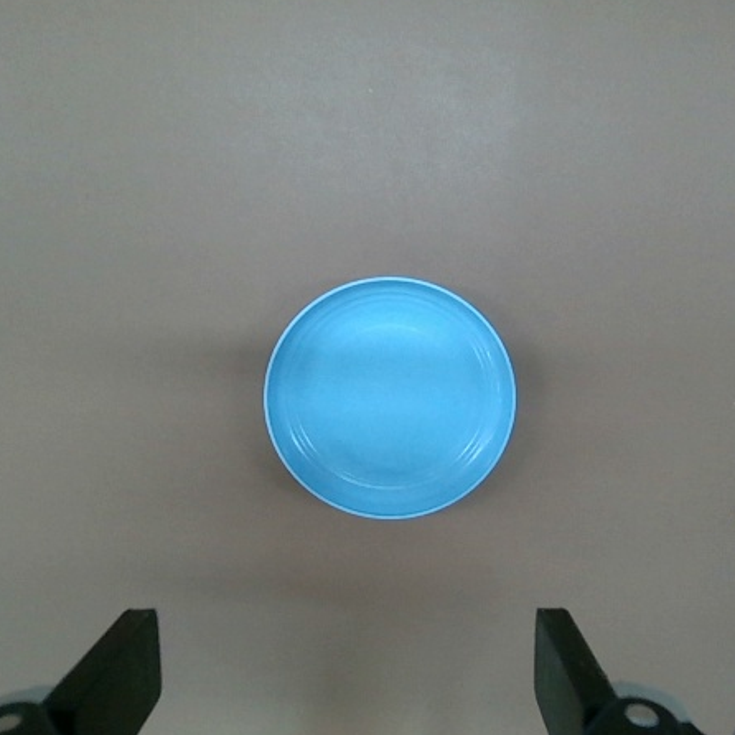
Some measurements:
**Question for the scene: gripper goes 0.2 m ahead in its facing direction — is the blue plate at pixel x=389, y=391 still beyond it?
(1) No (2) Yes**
(2)

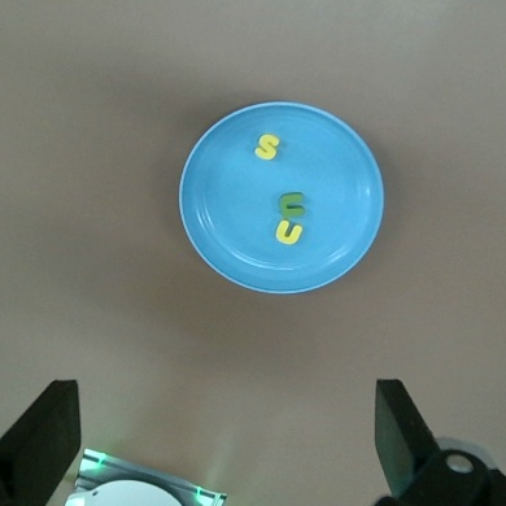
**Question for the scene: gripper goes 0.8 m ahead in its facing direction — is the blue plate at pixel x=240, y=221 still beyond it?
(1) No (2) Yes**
(1)

